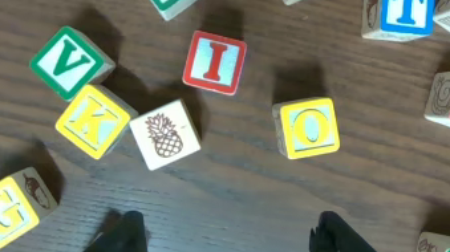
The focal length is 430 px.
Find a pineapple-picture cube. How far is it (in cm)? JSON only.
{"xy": [162, 129], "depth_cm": 23.2}
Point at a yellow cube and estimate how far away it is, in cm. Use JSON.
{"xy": [97, 116], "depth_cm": 23.1}
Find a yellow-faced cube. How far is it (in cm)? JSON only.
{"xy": [15, 203], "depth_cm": 22.8}
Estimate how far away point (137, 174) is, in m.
0.261
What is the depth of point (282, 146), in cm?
25.0
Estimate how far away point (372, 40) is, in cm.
27.0
